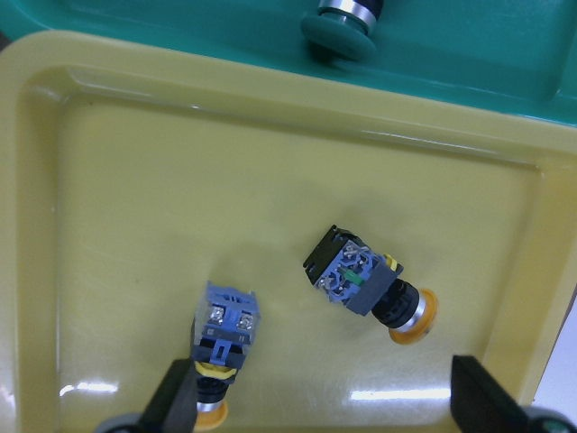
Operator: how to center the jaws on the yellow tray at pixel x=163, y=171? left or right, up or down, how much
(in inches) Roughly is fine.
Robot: Left 3 inches, then up 3 inches.
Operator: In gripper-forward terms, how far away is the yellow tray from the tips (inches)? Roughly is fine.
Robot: 3 inches.
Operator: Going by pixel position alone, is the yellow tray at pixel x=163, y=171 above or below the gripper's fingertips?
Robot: Above.
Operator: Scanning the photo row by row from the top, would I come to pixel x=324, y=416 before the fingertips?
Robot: No.
